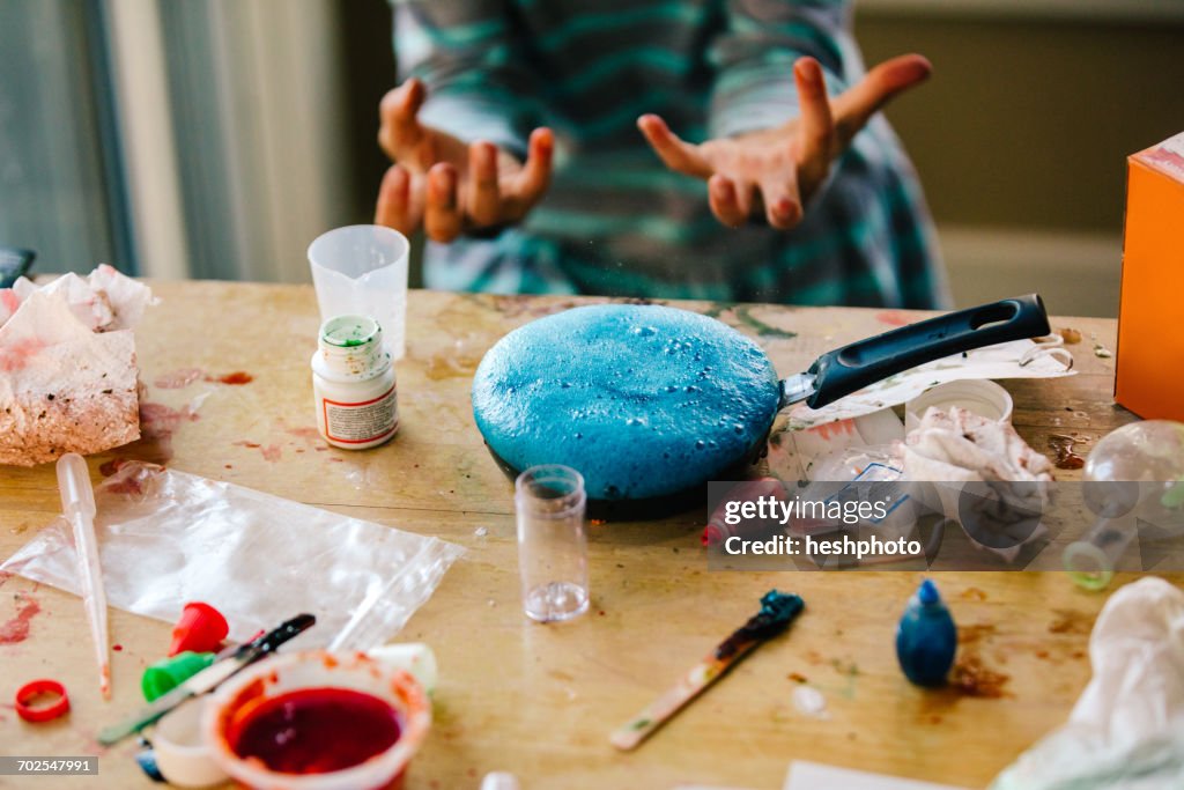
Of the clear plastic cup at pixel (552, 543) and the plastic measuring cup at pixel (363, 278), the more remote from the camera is the plastic measuring cup.
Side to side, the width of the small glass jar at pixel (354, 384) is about 38 mm.
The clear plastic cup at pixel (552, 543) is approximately 29 mm in width.
